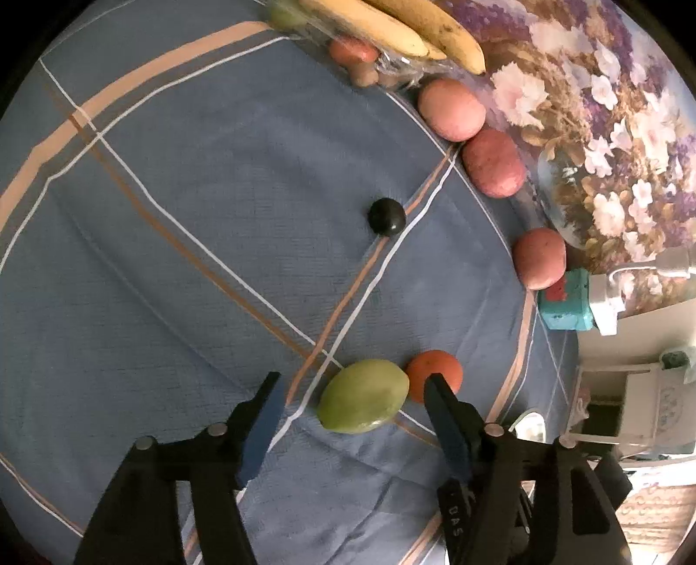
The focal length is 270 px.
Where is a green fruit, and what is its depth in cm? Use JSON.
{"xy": [366, 395], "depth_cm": 13.1}
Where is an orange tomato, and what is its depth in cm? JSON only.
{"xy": [431, 361], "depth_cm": 16.5}
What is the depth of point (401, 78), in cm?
17.0
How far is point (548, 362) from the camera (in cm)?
34.7
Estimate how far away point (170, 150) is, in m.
0.105
